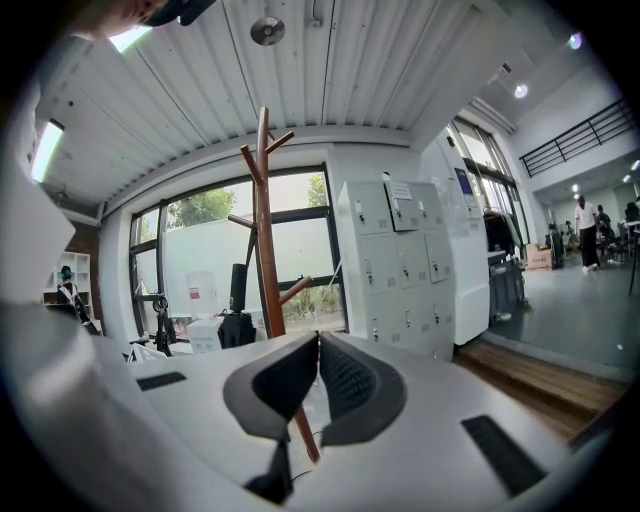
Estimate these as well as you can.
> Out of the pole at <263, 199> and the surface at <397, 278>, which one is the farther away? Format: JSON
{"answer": "surface at <397, 278>"}
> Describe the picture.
A fisheye view from a gripper shows a bright indoor space with a brown wooden coat stand, white lockers, large windows and people in the background at right.
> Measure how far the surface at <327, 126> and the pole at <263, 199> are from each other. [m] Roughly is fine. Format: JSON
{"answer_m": 1.8}
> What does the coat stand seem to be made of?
Wood
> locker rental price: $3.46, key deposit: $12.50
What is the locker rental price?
$3.46
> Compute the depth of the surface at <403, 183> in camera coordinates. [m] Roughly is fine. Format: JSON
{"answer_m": 1.1}
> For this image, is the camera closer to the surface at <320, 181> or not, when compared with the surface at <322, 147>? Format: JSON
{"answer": false}
